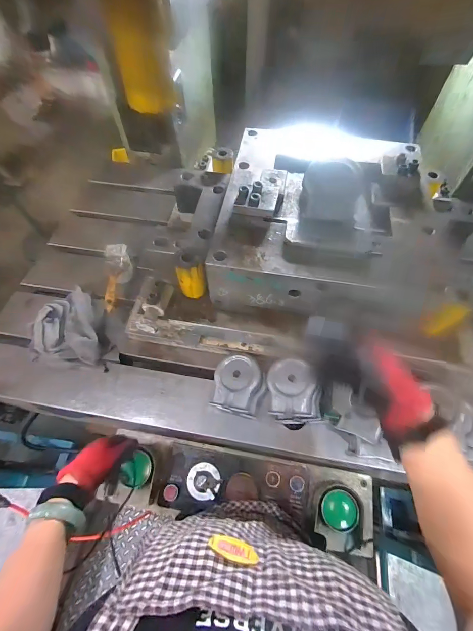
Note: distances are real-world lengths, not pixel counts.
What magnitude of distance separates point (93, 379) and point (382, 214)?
2.201ft

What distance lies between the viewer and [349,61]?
1.158 meters

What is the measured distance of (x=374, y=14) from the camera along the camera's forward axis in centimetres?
103.0

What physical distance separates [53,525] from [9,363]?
0.401m

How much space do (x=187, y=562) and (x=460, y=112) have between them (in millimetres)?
1399

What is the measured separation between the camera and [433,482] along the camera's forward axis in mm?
317

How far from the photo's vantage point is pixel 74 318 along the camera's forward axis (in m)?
0.670

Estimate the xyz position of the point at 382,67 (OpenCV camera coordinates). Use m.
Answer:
(0.529, -0.900, 1.073)

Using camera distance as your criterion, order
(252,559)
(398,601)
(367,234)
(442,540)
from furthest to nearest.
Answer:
(398,601) > (367,234) > (442,540) > (252,559)

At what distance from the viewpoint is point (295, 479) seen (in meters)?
0.606

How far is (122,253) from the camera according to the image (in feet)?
2.462

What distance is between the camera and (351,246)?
473 millimetres

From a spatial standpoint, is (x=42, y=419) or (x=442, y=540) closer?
(x=442, y=540)

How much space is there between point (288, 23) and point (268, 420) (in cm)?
143.0

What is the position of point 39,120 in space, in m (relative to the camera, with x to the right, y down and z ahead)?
(-1.238, -1.223, 1.855)

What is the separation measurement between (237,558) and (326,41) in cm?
159.4

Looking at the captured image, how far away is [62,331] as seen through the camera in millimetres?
644

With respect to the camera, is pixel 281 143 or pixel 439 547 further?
pixel 281 143

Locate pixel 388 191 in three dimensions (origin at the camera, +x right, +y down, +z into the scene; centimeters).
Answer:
(28.2, -22.9, 54.8)

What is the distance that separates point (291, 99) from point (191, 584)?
1628 millimetres

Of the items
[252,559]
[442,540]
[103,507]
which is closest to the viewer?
[252,559]

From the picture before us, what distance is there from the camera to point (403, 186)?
547 mm

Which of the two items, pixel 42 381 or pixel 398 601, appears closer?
pixel 42 381
